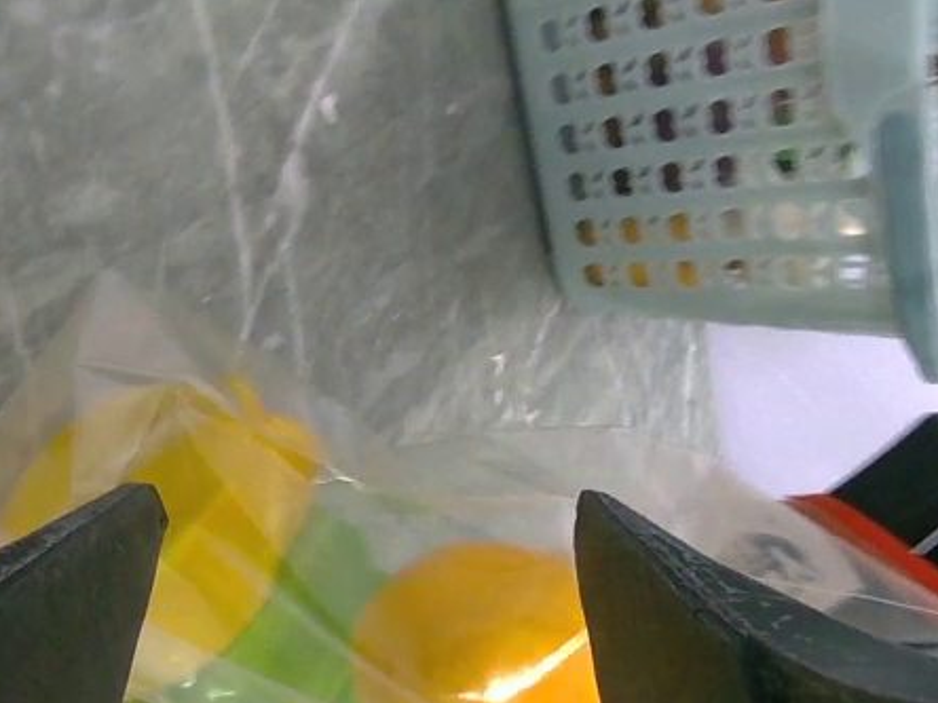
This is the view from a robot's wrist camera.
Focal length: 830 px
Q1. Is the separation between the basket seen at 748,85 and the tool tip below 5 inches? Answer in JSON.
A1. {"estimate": false}

